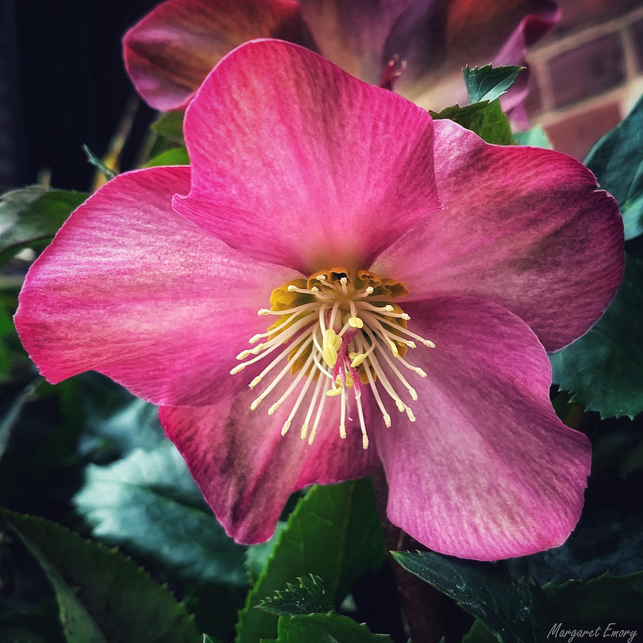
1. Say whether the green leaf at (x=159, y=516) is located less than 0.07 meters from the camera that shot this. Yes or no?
No.
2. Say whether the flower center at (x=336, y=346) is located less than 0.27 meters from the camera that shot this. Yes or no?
Yes.
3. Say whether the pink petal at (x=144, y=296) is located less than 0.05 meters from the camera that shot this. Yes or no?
No.
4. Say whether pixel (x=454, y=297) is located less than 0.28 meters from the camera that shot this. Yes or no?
Yes.
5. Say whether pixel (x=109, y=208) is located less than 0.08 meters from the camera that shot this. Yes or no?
No.
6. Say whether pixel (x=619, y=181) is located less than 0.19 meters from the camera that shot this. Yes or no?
Yes.
